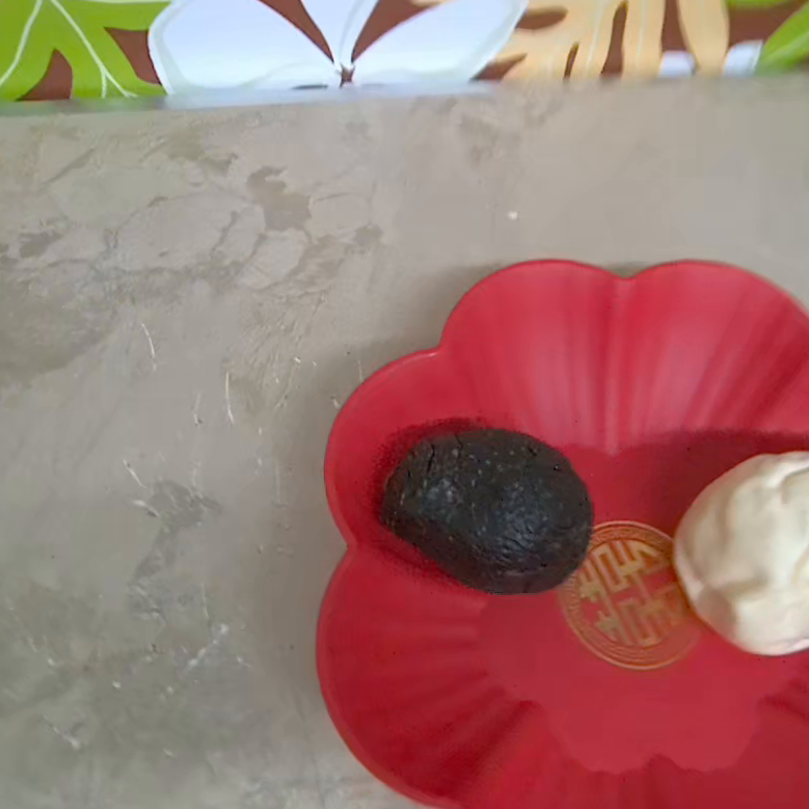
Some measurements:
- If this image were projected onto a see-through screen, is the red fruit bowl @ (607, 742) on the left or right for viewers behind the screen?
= left
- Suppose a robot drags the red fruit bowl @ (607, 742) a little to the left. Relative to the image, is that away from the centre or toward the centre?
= toward the centre
